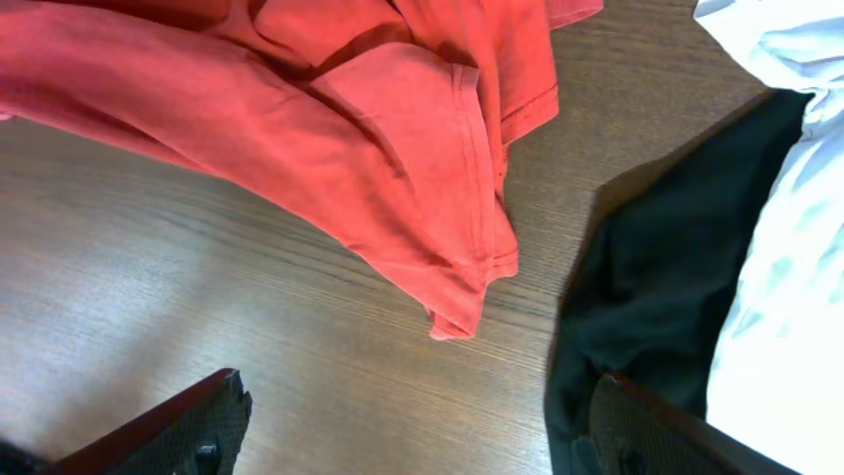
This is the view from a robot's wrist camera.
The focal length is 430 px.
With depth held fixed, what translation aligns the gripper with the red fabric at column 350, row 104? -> 4.3 centimeters left, 3.6 centimeters up
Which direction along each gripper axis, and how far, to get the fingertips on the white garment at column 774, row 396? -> 19.0 centimeters right, 10.1 centimeters down, 10.1 centimeters forward
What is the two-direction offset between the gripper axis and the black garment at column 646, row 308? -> 13.0 centimeters right, 6.7 centimeters down
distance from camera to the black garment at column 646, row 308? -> 24.3 centimeters
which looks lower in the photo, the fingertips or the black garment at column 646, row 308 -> the fingertips
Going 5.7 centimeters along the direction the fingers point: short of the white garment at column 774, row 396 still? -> yes
